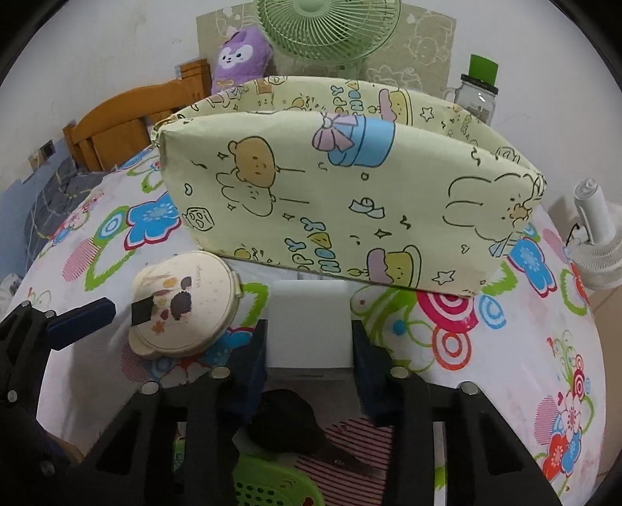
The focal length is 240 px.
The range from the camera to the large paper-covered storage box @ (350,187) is 91 millimeters.
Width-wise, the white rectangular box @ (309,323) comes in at 37 millimeters.
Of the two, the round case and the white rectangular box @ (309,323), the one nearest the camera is the white rectangular box.
